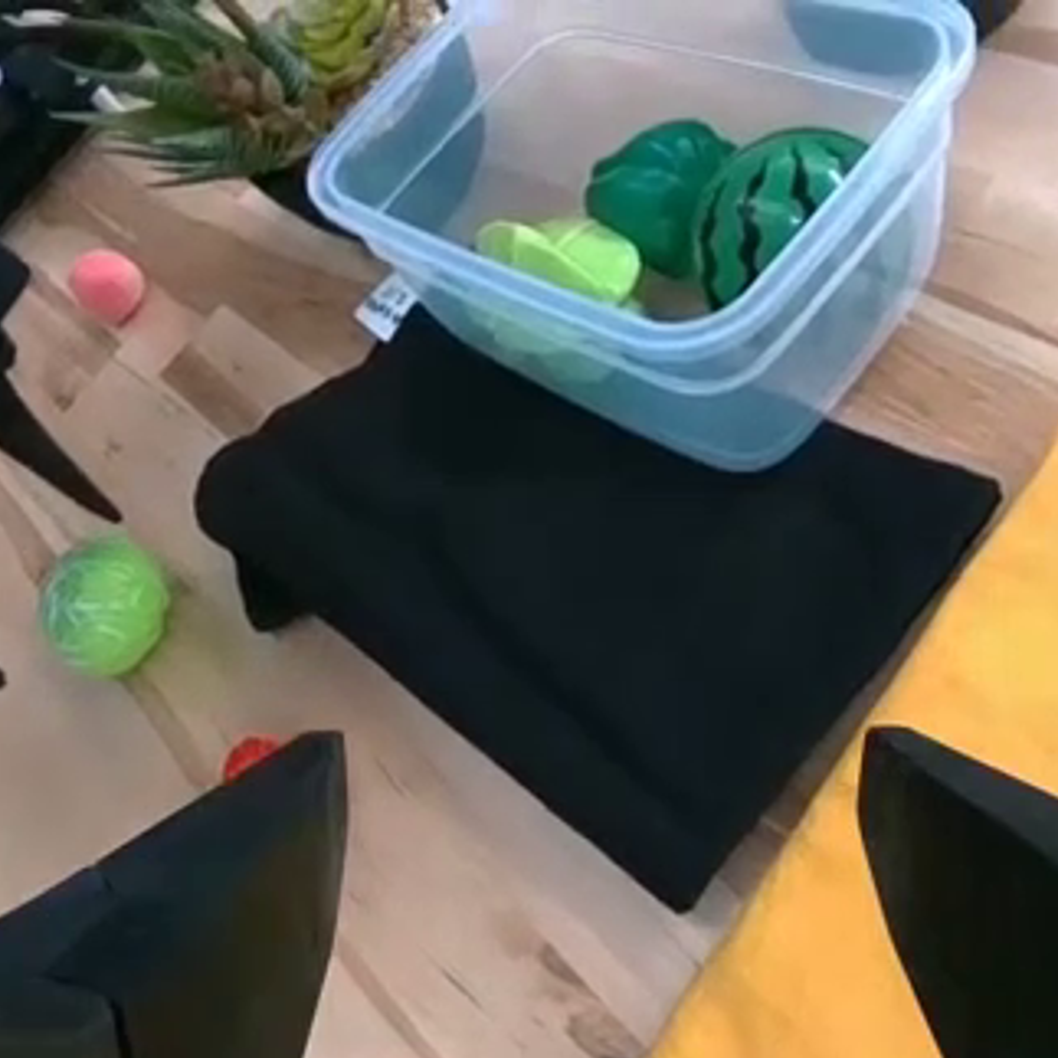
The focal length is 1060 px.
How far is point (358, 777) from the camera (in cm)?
34.6
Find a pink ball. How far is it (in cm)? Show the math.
Location: (106, 273)
Opposite edges: (80, 257), (135, 312)
Span in pixels = sqrt((135 - 80)^2 + (312 - 257)^2) = 78 px
True span: about 3.5 cm
Depth = focal length * true span / span in pixels = 1060 * 3.5 / 78 = 47.6 cm
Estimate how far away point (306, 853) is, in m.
0.090
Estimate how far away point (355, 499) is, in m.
0.365
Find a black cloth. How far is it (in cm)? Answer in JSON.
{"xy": [637, 607], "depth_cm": 31.1}
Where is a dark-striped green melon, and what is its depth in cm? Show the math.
Location: (774, 181)
Opposite edges: (696, 275), (822, 128)
Span in pixels = sqrt((822 - 696)^2 + (275 - 128)^2) = 194 px
True span: about 5.1 cm
Depth = focal length * true span / span in pixels = 1060 * 5.1 / 194 = 27.9 cm
